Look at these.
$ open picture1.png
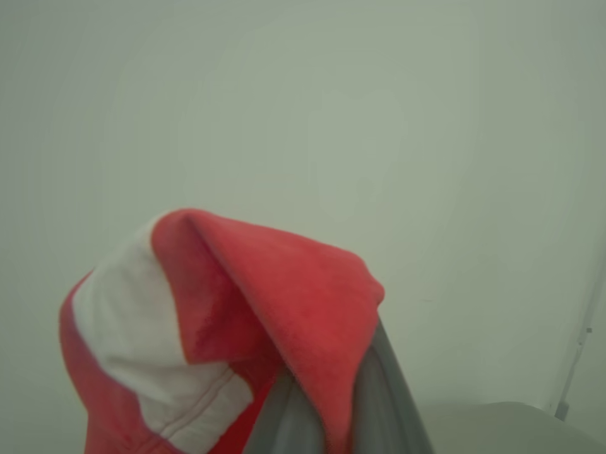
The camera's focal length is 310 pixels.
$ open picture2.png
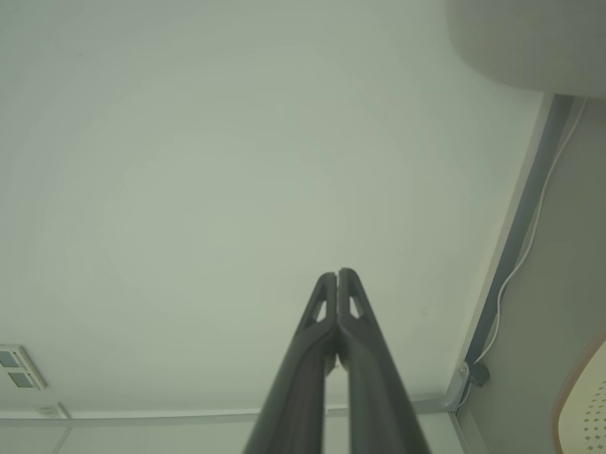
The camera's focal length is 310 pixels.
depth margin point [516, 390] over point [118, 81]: 13.3 centimeters
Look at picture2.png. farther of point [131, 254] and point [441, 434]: Point [441, 434]
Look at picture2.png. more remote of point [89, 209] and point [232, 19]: Point [89, 209]
